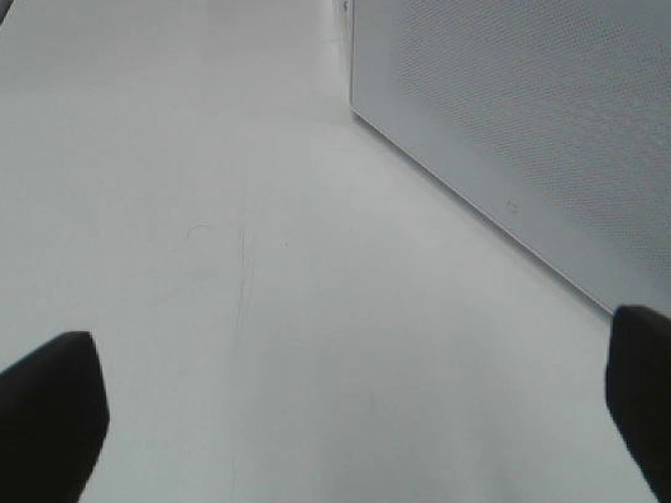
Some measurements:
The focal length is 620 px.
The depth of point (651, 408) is 107 mm.
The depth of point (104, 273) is 438 mm.
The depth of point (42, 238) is 459 mm.
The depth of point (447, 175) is 471 mm.
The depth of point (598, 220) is 370 mm.
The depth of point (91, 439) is 119 mm.
